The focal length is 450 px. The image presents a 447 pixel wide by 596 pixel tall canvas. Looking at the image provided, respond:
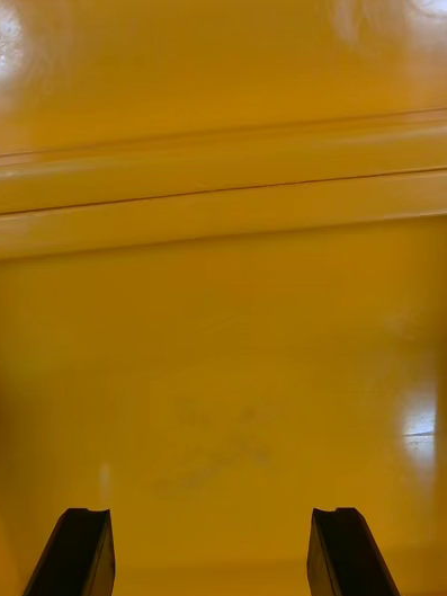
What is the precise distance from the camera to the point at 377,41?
19.4cm

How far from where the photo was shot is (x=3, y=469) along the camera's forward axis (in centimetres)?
26.2

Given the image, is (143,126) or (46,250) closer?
(46,250)

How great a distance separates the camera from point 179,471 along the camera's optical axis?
265 millimetres

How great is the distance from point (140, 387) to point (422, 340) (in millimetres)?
156

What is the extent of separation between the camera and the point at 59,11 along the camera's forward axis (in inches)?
7.36

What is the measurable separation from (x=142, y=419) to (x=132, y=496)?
57 millimetres

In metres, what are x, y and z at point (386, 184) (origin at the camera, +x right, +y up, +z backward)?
(0.055, 0.038, -0.150)

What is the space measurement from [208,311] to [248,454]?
0.09 metres

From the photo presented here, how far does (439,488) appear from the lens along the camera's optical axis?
0.901 feet

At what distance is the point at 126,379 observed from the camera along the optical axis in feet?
0.80

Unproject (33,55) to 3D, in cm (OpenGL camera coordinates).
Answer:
(-8.3, 10.6, -19.2)

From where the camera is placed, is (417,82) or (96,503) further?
(96,503)

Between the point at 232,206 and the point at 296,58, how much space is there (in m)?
0.09

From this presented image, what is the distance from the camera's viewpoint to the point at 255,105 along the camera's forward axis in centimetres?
20.1

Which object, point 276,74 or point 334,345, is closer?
point 276,74

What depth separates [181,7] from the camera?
188 mm
